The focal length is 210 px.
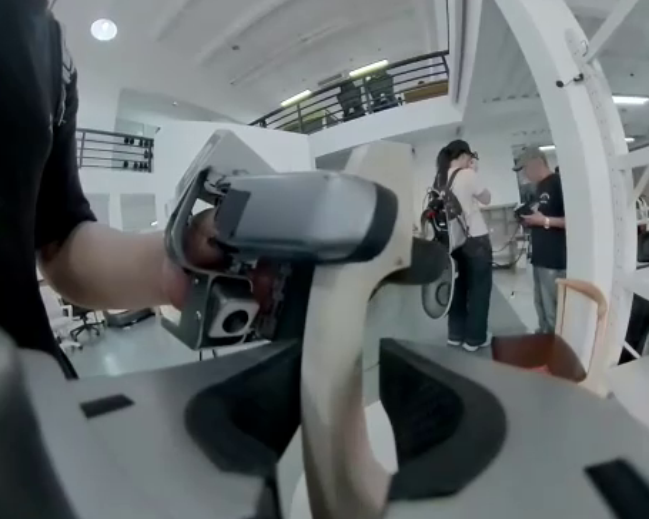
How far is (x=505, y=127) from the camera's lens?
276.5cm

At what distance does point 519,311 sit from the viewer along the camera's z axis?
1901mm

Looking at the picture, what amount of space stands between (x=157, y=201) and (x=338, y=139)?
3555 millimetres

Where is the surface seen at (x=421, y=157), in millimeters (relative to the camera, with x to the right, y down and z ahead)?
(1802, -1892, 3471)

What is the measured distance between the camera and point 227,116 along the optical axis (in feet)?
17.66

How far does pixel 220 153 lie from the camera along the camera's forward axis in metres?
0.12

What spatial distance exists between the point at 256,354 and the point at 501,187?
4818mm

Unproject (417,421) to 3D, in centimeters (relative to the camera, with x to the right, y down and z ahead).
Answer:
(3.5, 6.5, 7.1)

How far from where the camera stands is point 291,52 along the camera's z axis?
4.08 m

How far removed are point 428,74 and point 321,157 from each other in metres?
2.38

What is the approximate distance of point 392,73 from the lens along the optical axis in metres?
2.90

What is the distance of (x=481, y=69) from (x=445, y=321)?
2508mm

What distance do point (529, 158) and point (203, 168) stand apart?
1823 millimetres

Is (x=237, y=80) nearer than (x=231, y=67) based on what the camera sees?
No

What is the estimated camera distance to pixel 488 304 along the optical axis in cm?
124.5

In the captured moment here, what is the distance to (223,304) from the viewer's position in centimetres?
11.9

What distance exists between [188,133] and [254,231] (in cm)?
397.6

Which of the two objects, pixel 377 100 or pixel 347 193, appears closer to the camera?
pixel 347 193

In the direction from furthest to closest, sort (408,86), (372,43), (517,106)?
(372,43) > (408,86) > (517,106)

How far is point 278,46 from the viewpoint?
150.94 inches

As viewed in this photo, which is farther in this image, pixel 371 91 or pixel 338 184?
pixel 371 91

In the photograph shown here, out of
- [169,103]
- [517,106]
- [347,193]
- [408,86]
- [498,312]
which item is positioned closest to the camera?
[347,193]

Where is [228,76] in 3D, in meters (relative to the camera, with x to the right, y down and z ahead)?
(-2.879, -5.074, 4.608)
